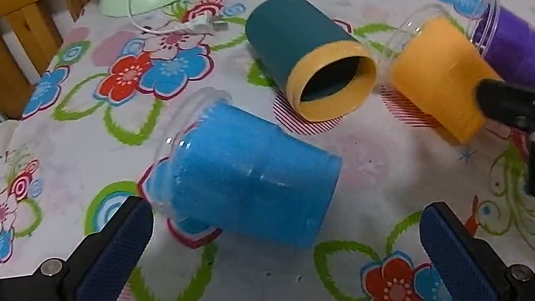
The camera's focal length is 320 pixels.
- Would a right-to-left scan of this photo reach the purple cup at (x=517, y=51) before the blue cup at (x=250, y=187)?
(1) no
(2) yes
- 2
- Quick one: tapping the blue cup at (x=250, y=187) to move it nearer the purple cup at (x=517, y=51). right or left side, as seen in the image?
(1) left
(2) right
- 1
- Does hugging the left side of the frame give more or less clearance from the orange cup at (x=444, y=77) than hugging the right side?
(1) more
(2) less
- 1
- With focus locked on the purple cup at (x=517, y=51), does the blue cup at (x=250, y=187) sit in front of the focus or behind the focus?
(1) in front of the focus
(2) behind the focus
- 1
